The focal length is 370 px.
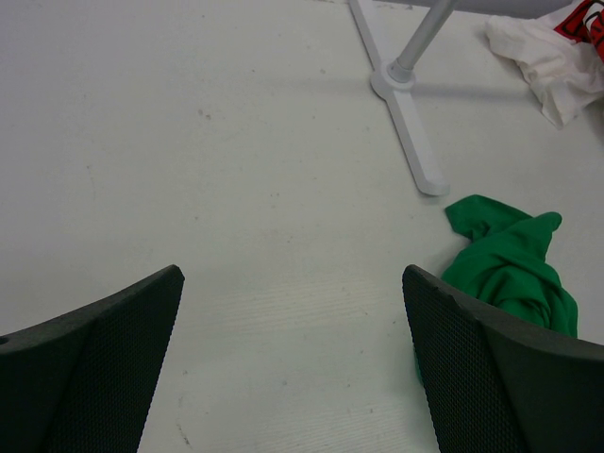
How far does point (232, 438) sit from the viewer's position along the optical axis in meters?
0.325

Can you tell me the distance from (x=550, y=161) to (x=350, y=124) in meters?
0.329

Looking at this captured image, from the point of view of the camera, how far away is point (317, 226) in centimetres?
42.4

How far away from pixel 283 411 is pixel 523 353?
1.033ft

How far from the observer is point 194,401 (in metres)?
0.329

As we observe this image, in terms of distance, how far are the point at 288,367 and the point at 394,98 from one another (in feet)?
1.226

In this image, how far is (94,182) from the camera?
38.0cm

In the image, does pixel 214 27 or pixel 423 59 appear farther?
pixel 423 59

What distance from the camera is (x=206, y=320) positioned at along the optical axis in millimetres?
357

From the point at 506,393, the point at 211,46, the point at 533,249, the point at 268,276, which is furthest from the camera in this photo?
the point at 211,46

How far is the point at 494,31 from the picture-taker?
614 millimetres

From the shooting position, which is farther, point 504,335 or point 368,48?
point 368,48

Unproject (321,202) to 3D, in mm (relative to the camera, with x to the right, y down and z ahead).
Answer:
(16, -32, 437)

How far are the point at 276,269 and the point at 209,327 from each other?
9.0 centimetres

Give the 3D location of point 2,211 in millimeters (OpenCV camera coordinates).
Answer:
(-292, -17, 348)

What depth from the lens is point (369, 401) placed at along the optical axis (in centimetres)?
36.5

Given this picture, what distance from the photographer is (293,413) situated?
34.4 centimetres

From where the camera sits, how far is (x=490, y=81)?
1.970ft

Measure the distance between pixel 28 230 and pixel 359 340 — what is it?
13.49 inches

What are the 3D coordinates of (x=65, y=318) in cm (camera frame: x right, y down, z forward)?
(-6.2, 2.3, 9.3)

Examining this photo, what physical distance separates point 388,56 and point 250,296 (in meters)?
0.397

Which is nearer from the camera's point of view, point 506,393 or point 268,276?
point 506,393

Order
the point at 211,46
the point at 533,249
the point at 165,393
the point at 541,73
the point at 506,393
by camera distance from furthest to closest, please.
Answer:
the point at 541,73 > the point at 211,46 > the point at 533,249 > the point at 165,393 > the point at 506,393
